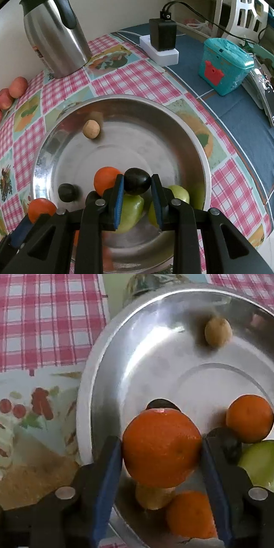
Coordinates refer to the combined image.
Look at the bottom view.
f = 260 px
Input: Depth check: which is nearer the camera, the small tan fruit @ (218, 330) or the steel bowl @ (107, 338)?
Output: the steel bowl
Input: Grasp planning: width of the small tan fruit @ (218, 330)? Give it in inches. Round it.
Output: about 1 in
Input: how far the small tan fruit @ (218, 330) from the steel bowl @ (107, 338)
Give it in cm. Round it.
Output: about 10 cm
